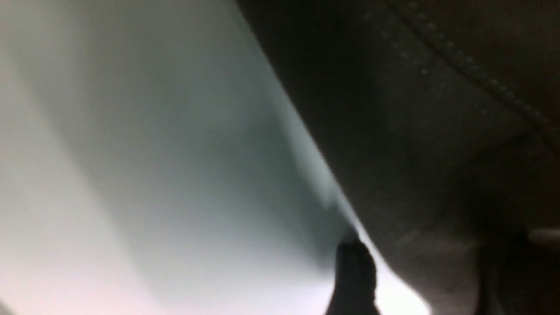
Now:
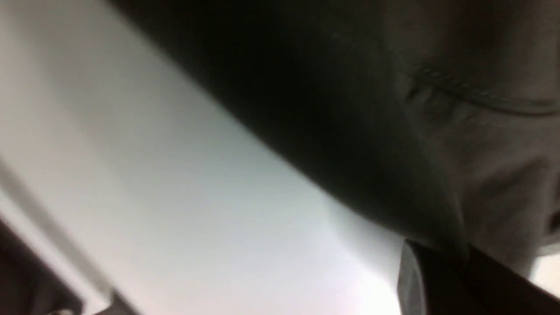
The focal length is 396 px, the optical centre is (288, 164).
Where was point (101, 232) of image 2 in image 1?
[19, 282]
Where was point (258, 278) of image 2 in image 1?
out of view
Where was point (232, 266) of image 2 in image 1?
out of view
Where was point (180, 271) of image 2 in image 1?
out of view
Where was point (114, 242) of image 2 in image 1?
[37, 296]
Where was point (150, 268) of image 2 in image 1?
out of view
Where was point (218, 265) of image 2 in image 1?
out of view
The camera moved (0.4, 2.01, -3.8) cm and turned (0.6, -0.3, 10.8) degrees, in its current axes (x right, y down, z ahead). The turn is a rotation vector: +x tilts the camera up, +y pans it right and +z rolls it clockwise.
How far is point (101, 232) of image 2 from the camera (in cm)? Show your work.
Match in image 1: (19, 282)
Lens distortion: small
With the camera's turn undone = (19, 282) rotated by (-0.6, 0.3, -10.8) degrees = (48, 334)
Disparity in y = 334 - 232 = 102 px
Pixels from centre = 334 - 164 = 170 px
Depth = (focal length · move down - pixels from centre · move ahead) / disparity = (396 · 2.01 - 170 · (-3.8)) / 102 = (795.96 - (-646)) / 102 = 1441.96 / 102 = 14.1 cm
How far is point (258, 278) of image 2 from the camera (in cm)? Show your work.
Match in image 1: out of view, so can't triangulate
Depth ≈ 16.5 cm
